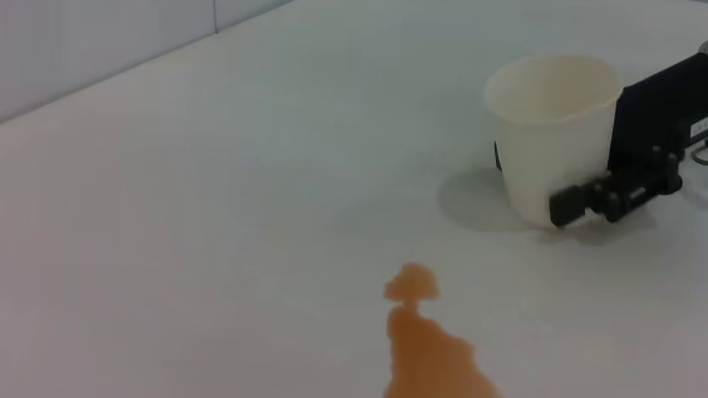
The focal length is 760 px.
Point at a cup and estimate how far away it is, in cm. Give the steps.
Location: (552, 133)
Edge pixels: (496, 152), (611, 126)
Size in pixels = √((611 − 496)² + (152 − 126)²) = 118 px
True size ≈ 6.4 cm
Distance from the camera = focal length × true size / size in pixels = 760 × 6.4 / 118 = 41.2 cm
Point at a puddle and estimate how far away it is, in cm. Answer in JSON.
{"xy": [433, 372], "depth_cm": 32.9}
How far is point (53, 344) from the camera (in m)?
0.329
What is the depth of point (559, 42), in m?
0.707
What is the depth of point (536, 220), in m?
0.433
